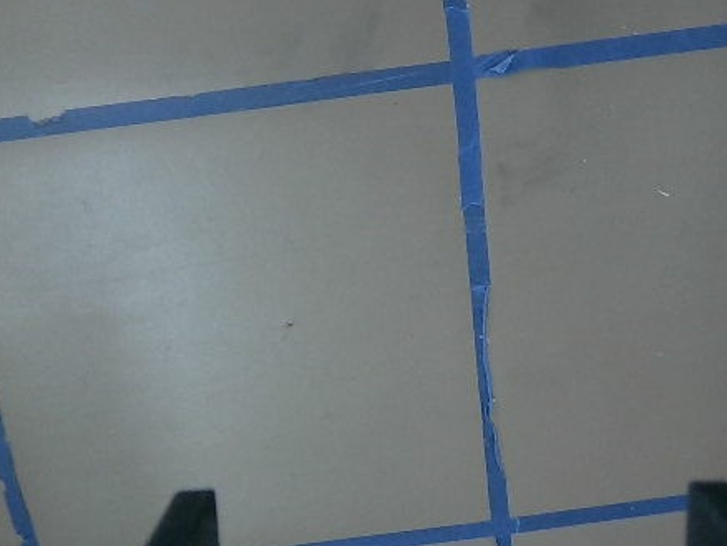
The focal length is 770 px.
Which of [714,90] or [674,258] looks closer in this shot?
[714,90]

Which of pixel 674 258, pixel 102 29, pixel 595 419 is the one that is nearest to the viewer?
pixel 102 29

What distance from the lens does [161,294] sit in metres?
0.361

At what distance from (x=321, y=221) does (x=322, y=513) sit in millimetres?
156

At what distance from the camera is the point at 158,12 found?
12.50 inches

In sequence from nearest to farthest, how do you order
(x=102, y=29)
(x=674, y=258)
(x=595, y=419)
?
(x=102, y=29) → (x=674, y=258) → (x=595, y=419)

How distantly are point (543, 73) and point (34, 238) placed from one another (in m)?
0.238

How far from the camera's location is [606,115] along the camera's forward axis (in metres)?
0.334

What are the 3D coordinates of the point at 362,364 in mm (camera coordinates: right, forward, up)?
(0, 374, -44)

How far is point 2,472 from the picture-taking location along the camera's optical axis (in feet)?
1.285

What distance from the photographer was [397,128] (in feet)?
1.100

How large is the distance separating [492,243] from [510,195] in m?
0.024

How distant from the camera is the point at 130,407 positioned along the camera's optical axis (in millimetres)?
381

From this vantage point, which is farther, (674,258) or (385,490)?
(385,490)

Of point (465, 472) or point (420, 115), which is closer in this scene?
point (420, 115)

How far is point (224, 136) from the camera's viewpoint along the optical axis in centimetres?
33.6

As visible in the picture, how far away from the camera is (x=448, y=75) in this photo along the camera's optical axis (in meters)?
0.327

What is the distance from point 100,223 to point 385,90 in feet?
0.461

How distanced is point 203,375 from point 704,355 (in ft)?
0.799

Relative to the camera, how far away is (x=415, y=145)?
0.338 metres

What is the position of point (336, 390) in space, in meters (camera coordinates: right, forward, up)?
(-0.013, 0.379, -0.057)

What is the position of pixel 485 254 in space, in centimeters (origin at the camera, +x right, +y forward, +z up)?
(5.7, 35.6, 0.9)

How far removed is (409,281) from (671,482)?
17.7cm
